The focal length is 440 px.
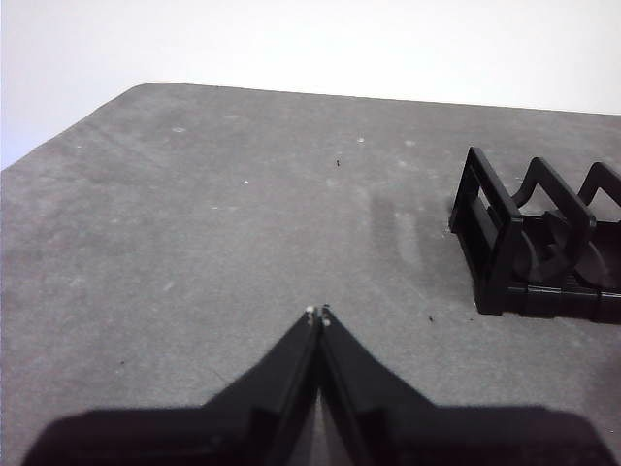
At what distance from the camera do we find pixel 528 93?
2.422ft

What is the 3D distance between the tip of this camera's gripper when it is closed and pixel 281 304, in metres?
0.19

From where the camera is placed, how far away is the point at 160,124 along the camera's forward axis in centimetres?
58.7

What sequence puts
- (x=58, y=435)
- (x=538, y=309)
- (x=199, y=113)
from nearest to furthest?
(x=58, y=435) < (x=538, y=309) < (x=199, y=113)

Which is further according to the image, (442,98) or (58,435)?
(442,98)

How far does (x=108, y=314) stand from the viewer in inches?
11.44

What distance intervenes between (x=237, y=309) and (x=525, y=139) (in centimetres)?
50.5

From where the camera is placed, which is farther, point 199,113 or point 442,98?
point 442,98

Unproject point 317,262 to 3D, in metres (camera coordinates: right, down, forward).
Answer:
(0.000, 0.023, 0.350)

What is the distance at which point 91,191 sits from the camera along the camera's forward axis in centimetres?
42.5

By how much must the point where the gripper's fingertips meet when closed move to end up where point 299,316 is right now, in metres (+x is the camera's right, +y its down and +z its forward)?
(-0.013, 0.026, 0.174)

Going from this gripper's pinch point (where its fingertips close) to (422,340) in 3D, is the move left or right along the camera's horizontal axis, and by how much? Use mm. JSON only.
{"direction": "right", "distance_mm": 67}

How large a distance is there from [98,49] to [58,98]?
119mm

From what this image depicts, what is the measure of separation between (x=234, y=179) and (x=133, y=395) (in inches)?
10.47

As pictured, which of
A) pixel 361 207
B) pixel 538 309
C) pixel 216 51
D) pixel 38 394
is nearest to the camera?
pixel 38 394

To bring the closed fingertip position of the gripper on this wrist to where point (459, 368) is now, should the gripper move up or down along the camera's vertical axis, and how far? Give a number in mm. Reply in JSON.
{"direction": "down", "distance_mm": 53}

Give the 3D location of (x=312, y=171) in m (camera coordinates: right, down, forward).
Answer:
(-0.005, -0.070, 0.491)

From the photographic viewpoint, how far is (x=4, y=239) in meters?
0.35

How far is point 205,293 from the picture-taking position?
31.1cm

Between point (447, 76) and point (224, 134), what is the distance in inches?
15.56

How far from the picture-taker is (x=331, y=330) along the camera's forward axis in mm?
113

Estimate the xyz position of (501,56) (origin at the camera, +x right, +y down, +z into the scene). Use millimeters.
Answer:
(293, -283, 709)

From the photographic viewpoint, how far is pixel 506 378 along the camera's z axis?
0.27 metres

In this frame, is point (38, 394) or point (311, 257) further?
point (311, 257)

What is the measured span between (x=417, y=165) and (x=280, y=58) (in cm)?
34.2

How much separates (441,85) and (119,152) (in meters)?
0.52

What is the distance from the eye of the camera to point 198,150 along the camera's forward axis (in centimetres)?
52.0
